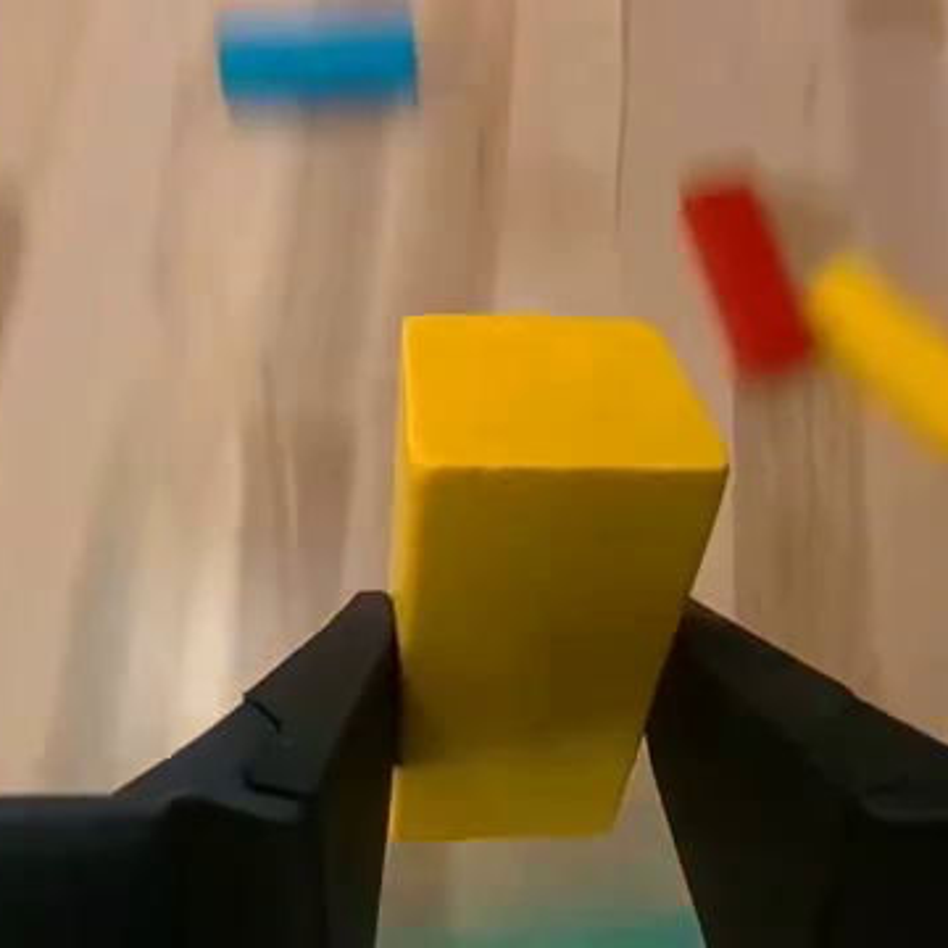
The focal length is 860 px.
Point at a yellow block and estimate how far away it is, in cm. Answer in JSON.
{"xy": [543, 570], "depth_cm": 8.1}
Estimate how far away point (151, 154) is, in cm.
32.7
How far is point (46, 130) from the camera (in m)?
0.330
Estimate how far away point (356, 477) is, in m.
0.293
